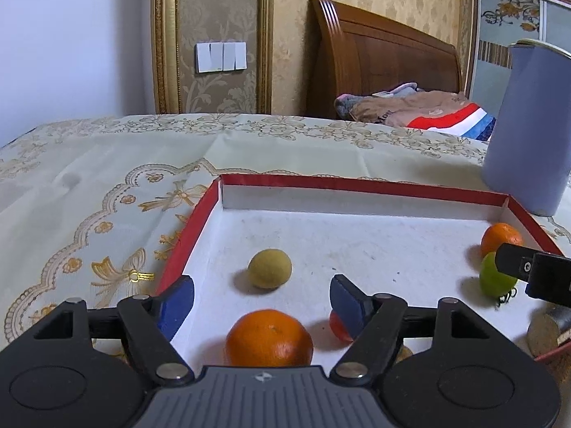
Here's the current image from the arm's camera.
Q: Does the small yellow-green round fruit at (271, 266) fit in 1 centimetre of space side to side?
A: no
Q: Can you tell me which is farther away, the white wall switch at (241, 49) or the large orange mandarin at (266, 338)?
A: the white wall switch
Q: What's the distance to the small yellow-green round fruit at (271, 266) from the camera position? Answer in centimetres.
A: approx. 19.2 centimetres
